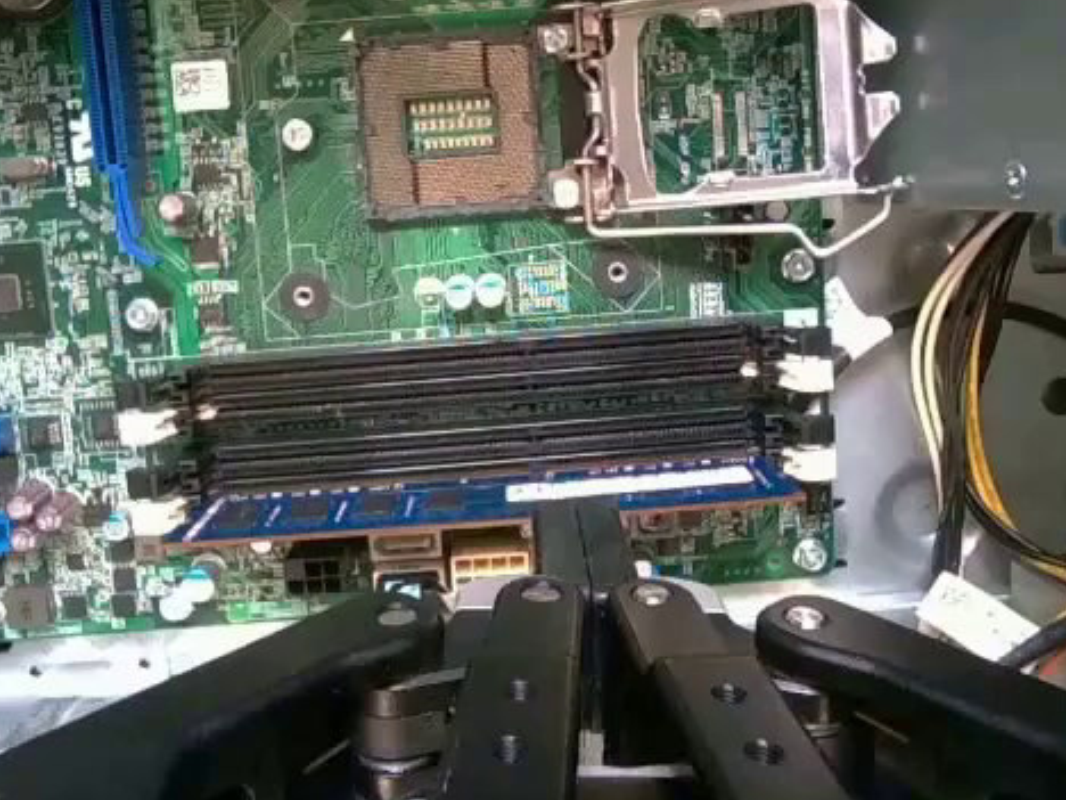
Operator: how wide would u say the CPU socket at column 447, row 126 is
a) 6 centimeters
b) 4 centimeters
Robot: b
Operator: If I'm looking through this camera, how far away is the ram at column 488, row 502?
a) 19 centimeters
b) 52 centimeters
c) 32 centimeters
Robot: a
Operator: i need the depth for the CPU socket at column 447, row 126
a) 21 centimeters
b) 5 centimeters
c) 11 centimeters
d) 3 centimeters
Robot: a
